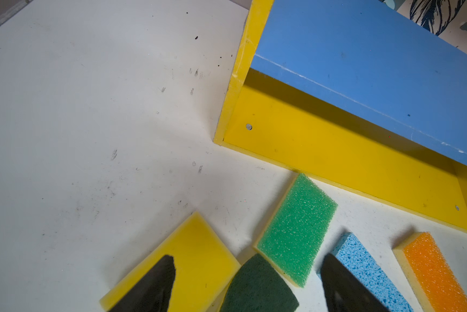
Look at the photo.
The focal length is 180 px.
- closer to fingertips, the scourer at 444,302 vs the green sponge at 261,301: The green sponge.
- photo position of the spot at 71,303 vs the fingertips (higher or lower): Lower.
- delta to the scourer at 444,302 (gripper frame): Right: 27.8 cm, down: 19.4 cm and forward: 7.8 cm.
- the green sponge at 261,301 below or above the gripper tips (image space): Below.
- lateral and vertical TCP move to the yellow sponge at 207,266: Left: 3.6 cm and down: 7.6 cm.
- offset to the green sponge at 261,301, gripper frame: Right: 1.6 cm, down: 11.3 cm and forward: 4.1 cm.
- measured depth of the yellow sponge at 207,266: 17.4 cm.
